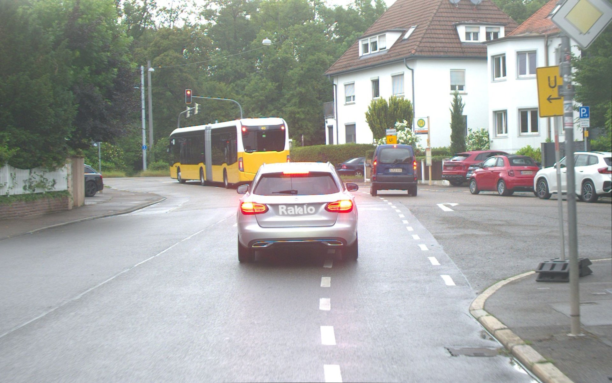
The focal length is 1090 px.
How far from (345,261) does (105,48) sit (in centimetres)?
2344

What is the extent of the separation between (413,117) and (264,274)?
47.1 m

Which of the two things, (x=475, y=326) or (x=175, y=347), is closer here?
(x=175, y=347)

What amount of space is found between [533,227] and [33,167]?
16115mm

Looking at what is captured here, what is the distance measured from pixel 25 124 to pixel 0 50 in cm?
233

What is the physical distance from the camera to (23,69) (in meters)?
32.2

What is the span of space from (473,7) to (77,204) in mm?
41741

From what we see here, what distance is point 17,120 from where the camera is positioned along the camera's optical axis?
31.4 meters

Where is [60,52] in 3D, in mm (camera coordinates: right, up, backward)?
(-7413, 4072, -33271)

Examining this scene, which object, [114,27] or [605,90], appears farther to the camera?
[605,90]

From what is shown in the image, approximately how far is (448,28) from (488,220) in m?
46.0

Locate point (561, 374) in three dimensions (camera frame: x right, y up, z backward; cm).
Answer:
(191, -137, -809)

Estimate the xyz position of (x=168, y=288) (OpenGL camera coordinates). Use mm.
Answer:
(-1677, -1245, -13549)

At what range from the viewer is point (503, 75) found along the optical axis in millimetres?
60595

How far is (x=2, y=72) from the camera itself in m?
31.0

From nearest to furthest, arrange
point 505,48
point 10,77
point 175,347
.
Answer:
1. point 175,347
2. point 10,77
3. point 505,48

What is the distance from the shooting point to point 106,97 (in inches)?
1415

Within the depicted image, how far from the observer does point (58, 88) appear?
31839 mm

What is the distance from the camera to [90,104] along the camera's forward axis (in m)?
36.1

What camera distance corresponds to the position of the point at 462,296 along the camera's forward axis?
1345 cm

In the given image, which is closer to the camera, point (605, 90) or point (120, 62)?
point (120, 62)

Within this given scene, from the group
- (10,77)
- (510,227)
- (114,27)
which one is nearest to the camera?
(510,227)

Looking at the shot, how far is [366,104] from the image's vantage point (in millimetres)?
75913
